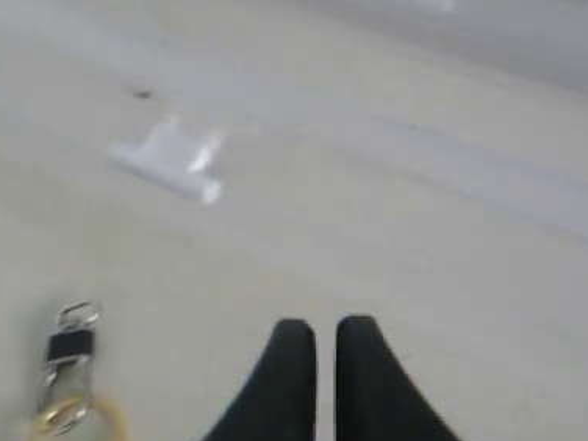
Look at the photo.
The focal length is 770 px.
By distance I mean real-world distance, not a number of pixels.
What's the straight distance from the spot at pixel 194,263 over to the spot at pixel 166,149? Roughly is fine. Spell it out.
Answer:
Six centimetres
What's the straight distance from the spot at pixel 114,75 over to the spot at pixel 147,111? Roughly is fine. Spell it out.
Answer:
Three centimetres
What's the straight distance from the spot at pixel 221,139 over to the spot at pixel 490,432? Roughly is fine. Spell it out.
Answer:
Fifteen centimetres
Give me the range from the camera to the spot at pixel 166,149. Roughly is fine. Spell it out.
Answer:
Thirty-two centimetres
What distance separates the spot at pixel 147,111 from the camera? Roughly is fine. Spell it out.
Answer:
Thirty-three centimetres
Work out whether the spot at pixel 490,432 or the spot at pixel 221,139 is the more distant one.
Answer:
The spot at pixel 221,139
